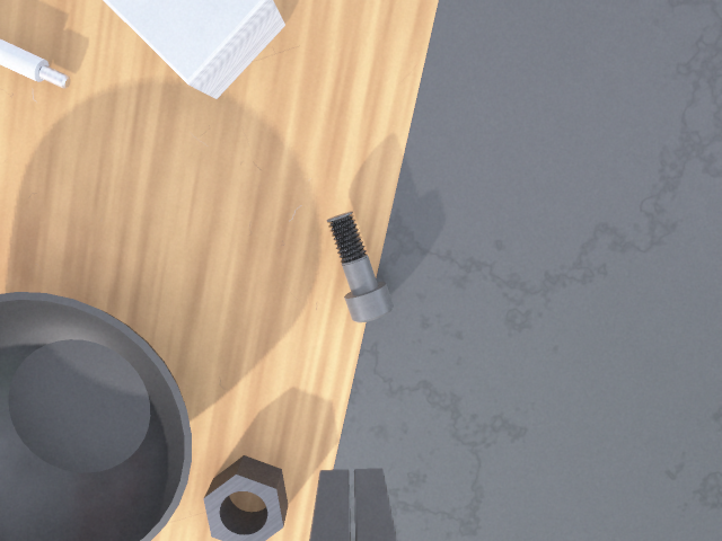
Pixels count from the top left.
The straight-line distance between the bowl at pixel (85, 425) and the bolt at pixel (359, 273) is 142 millimetres.
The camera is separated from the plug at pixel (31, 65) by 220 millimetres.
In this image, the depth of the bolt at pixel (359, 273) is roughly 228 millimetres.
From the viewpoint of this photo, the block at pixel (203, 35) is 188 millimetres away.
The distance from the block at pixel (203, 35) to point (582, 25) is 148 millimetres.
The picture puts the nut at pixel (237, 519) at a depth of 255 millimetres.
